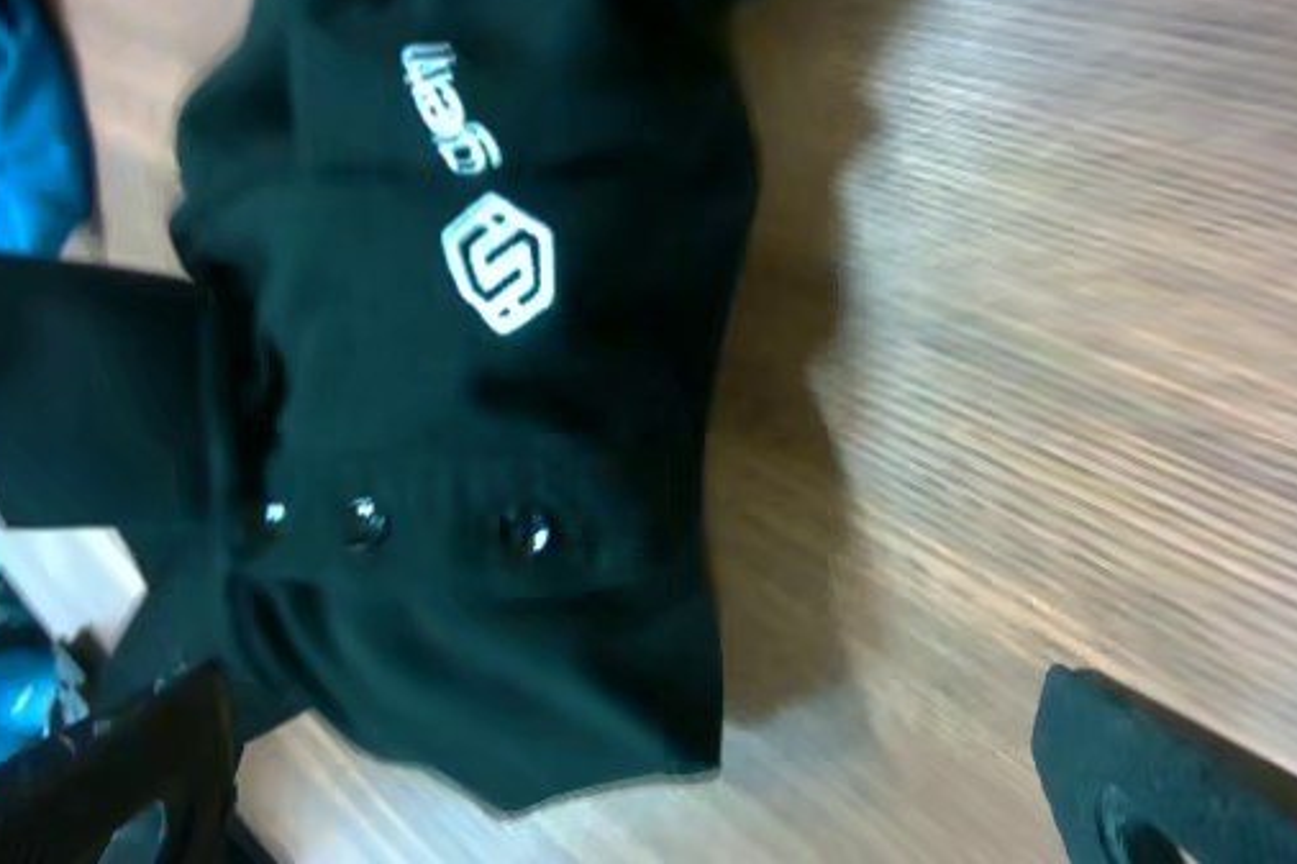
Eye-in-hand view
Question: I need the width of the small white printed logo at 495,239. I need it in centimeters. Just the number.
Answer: 2.3

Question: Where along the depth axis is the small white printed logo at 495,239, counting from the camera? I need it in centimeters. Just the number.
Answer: 14.9

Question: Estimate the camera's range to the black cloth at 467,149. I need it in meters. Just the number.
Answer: 0.146

